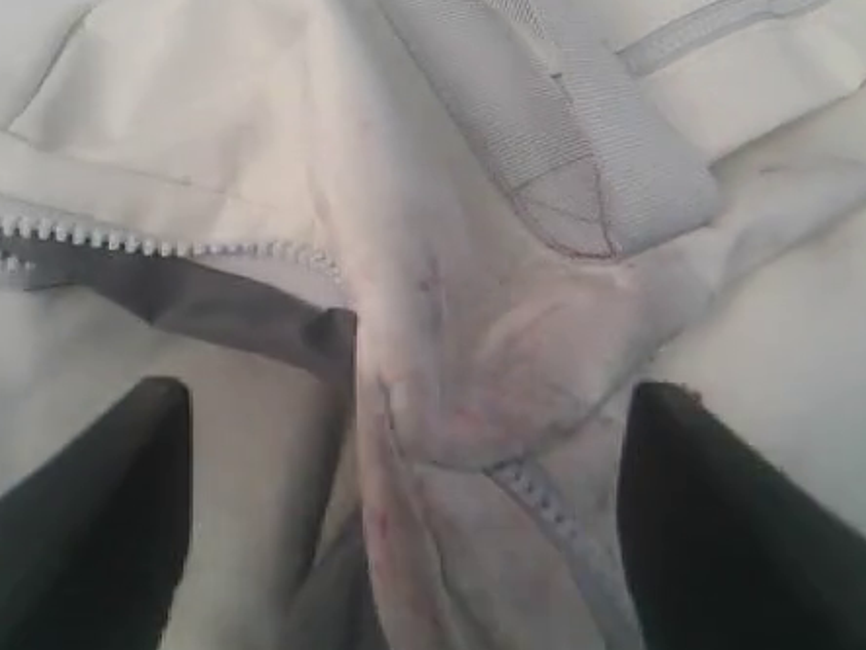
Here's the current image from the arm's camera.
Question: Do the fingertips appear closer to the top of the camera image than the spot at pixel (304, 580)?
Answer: Yes

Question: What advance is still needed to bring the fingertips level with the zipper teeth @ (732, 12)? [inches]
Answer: 7 inches

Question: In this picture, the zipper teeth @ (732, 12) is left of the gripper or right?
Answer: Right

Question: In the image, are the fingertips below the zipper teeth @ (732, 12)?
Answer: Yes

